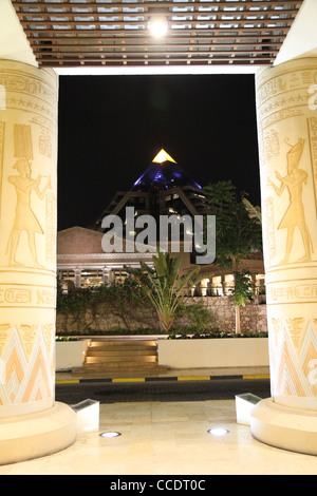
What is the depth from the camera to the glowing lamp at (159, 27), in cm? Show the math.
Edge pixels: (158, 17), (158, 38)
Actual size across the view ≈ 23.0 cm
Apparent size = 38 − 17 = 21 px
Focal length ≈ 400 px
Distance = focal length × actual size / apparent size = 400 × 23.0 / 21 = 438.1 cm
